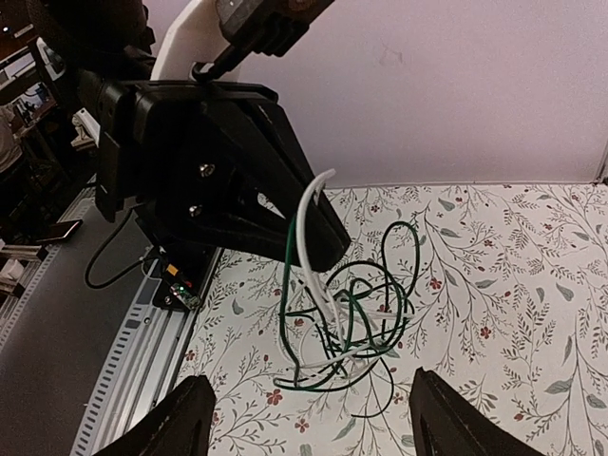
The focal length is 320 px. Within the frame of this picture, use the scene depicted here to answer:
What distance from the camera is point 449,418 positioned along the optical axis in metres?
0.066

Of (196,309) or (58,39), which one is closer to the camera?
(58,39)

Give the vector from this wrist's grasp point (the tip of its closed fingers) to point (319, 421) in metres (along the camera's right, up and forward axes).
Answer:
(0.014, -0.151, 0.202)

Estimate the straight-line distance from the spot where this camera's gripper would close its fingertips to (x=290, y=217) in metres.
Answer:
0.064

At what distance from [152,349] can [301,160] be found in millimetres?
387

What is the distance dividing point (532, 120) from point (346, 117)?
332 mm

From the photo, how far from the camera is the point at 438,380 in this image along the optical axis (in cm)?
8.1

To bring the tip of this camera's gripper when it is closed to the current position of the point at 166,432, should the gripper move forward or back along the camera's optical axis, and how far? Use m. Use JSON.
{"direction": "back", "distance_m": 0.030}

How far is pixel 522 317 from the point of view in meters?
0.318

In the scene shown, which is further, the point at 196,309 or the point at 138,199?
the point at 196,309

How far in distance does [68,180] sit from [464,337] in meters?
3.662

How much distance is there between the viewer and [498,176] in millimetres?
538

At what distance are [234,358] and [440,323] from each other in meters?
0.250

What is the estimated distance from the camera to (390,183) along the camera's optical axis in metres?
0.602

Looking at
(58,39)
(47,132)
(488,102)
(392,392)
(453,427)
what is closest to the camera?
(453,427)

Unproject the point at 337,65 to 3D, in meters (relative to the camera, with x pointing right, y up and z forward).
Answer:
(0.050, 0.250, 0.461)

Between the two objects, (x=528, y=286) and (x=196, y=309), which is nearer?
(x=528, y=286)

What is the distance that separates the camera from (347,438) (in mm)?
277

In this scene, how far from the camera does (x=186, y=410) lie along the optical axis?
7.7 centimetres

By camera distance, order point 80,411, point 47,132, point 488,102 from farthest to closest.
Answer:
point 47,132, point 488,102, point 80,411

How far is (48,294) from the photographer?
20.13 inches

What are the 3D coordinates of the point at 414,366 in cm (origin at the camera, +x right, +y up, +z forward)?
(11.9, -15.3, 31.6)

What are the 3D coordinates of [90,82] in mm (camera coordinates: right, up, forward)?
(-133, 89, 157)

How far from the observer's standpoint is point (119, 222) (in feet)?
2.050

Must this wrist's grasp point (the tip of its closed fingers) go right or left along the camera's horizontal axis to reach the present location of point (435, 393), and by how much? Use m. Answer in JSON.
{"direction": "right", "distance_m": 0.035}

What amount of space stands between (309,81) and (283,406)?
0.464m

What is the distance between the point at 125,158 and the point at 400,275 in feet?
1.187
